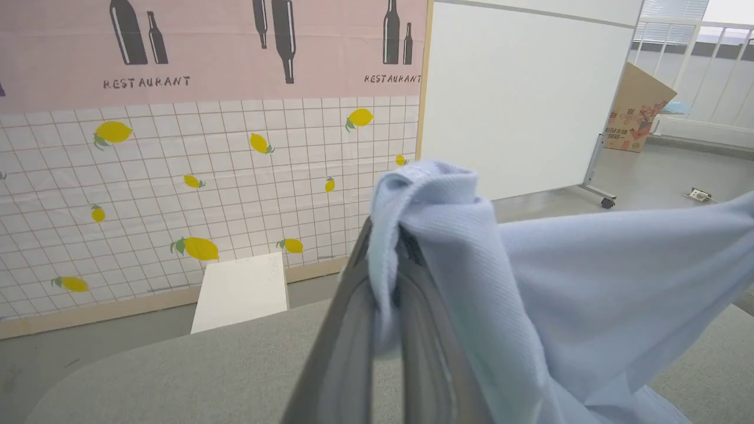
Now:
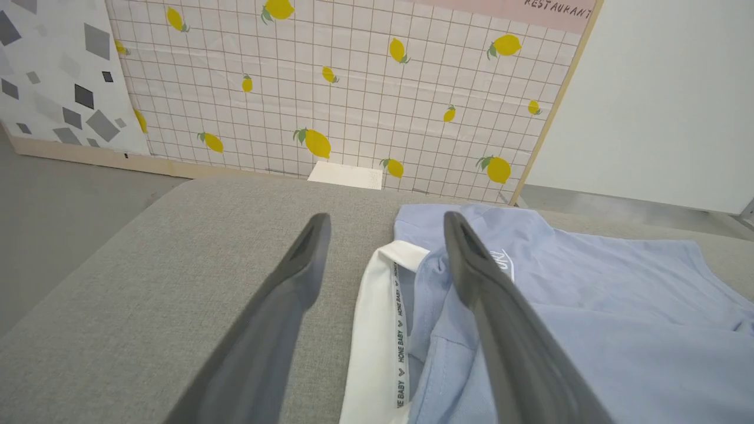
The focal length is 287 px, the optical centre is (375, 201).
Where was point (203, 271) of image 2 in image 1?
out of view
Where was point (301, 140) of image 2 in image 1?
[181, 250]
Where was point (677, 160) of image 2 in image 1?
[523, 160]
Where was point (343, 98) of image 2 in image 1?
[216, 199]
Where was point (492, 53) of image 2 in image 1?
[350, 126]
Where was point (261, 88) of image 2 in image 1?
[116, 213]
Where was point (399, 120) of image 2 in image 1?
[283, 202]
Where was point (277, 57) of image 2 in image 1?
[127, 178]
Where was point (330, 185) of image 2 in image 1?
[218, 340]
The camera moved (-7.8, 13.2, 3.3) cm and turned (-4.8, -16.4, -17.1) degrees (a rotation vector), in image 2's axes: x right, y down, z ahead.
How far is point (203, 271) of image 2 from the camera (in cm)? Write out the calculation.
Same point in image 1: out of view, so can't triangulate
Depth ≈ 27.4 cm
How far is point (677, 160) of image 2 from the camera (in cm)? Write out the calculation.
Same point in image 1: (523, 160)
Lens distortion: too large to triangulate
Depth ≈ 108.3 cm
